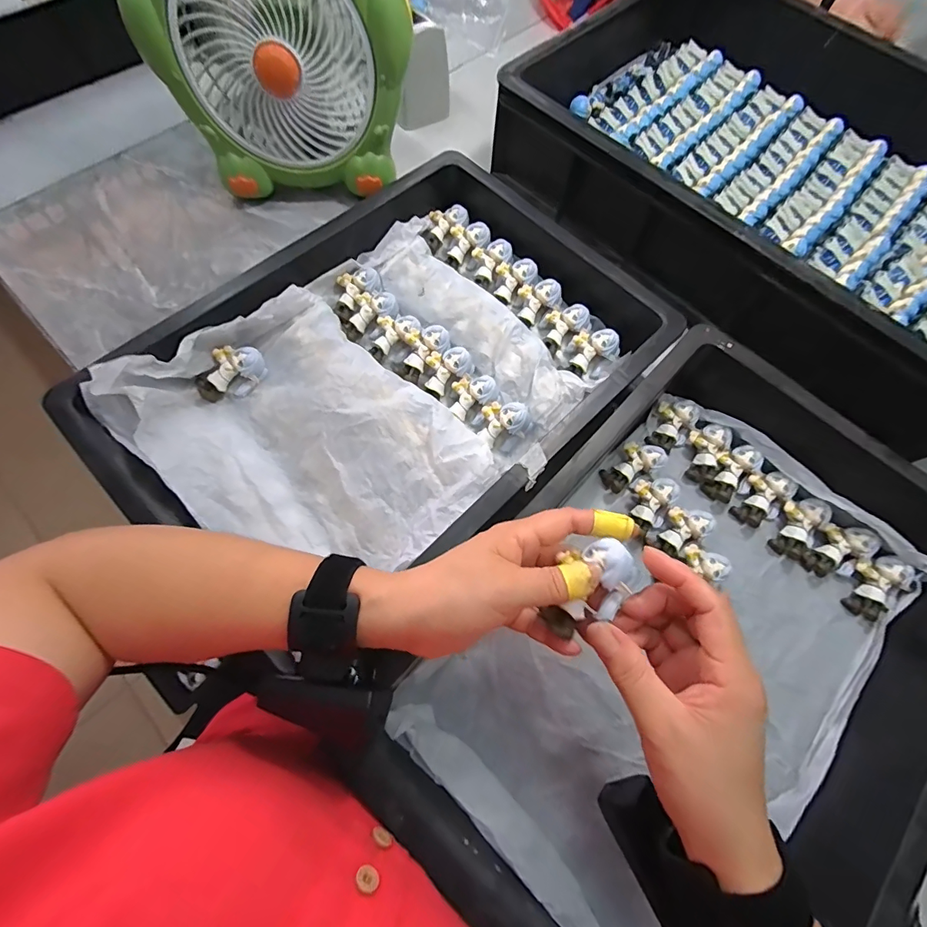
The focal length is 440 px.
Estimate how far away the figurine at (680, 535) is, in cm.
39.3
